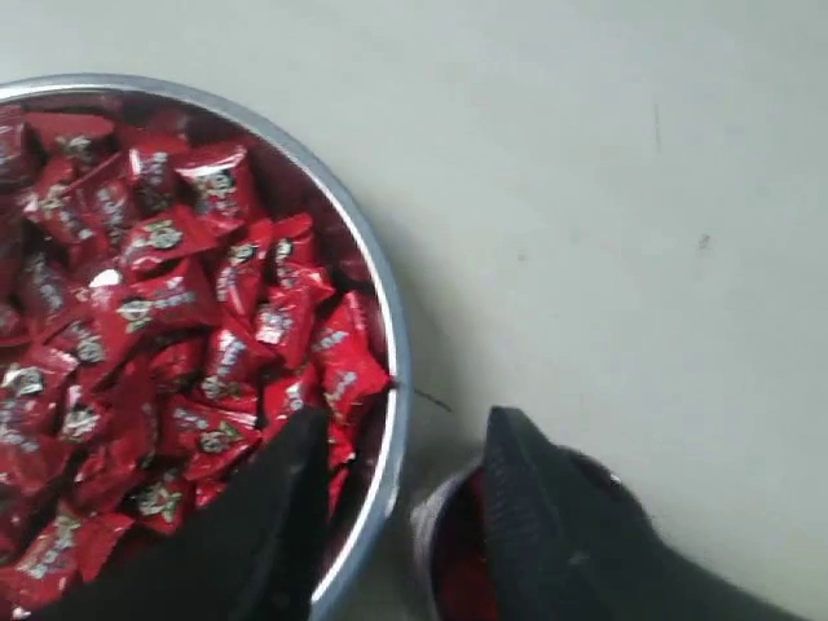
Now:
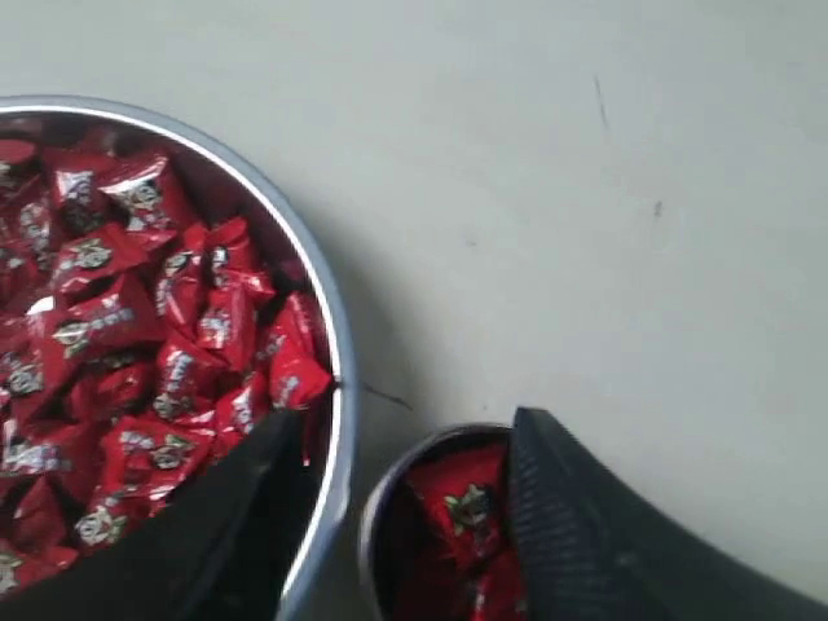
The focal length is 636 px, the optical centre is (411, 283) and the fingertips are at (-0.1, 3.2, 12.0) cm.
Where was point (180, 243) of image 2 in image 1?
[246, 233]
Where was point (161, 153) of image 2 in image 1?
[240, 145]
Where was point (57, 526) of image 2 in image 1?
[114, 494]
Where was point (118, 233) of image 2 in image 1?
[188, 216]
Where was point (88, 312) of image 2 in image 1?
[151, 291]
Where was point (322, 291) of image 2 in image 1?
[383, 291]
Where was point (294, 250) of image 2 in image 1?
[356, 248]
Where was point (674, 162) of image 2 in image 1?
[724, 197]
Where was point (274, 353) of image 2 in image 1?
[330, 347]
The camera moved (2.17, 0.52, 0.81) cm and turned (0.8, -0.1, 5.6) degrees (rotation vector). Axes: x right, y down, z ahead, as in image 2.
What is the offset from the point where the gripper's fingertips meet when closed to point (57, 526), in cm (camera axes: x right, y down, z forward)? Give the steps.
Match in image 1: (114, 494)
Lens distortion: small
Without the rotation = (114, 494) rotated by (-0.8, 0.1, -5.6) degrees = (136, 532)
Disparity in x = 136 - 57 = 79 px
Pixels from centre = 136 - 411 = -275 px
Depth = (focal length × move right - pixels from centre × move ahead) / disparity = (636 × 2.17 - (-275) × 0.81) / 79 = (1380.12 - (-222.75)) / 79 = 1602.87 / 79 = 20.3 cm
Right of the camera = (x - centre x) × depth / focal length = (57 - 411) × 20.3 / 636 = -11.3 cm
Down from the camera = (y - centre y) × depth / focal length = (526 - 283) × 20.3 / 636 = 7.8 cm
From the fingertips = (right, down, depth) - fingertips = (-11.3, 7.8, 20.3) - (-0.1, 3.2, 12.0) = (-11.2, 4.6, 8.3) cm
Between the fingers? no
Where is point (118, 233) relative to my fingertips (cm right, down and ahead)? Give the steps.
Match in image 1: (188, 216)
Lens distortion: small
Without the rotation = (188, 216) rotated by (-0.8, 0.1, -5.6) degrees = (184, 247)
Disparity in x = 184 - 118 = 66 px
Pixels from centre = 184 - 411 = -227 px
Depth = (focal length × move right - pixels from centre × move ahead) / disparity = (636 × 2.17 - (-227) × 0.81) / 66 = (1380.12 - (-183.87)) / 66 = 1563.99 / 66 = 23.7 cm
Right of the camera = (x - centre x) × depth / focal length = (118 - 411) × 23.7 / 636 = -10.9 cm
Down from the camera = (y - centre y) × depth / focal length = (233 - 283) × 23.7 / 636 = -1.9 cm
From the fingertips = (right, down, depth) - fingertips = (-10.9, -1.9, 23.7) - (-0.1, 3.2, 12.0) = (-10.8, -5.1, 11.7) cm
Between the fingers? no
